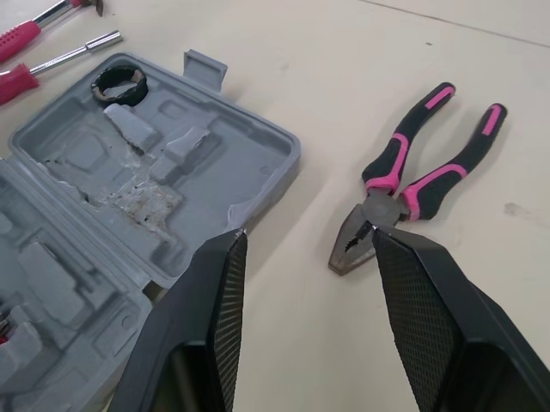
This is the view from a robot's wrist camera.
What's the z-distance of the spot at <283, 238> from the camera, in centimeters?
21.0 centimeters
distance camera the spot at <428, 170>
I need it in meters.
0.221 meters
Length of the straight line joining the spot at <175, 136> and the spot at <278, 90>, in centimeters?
9.4 centimeters
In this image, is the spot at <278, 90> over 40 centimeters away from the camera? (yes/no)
no
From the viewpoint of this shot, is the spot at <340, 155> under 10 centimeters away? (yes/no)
no
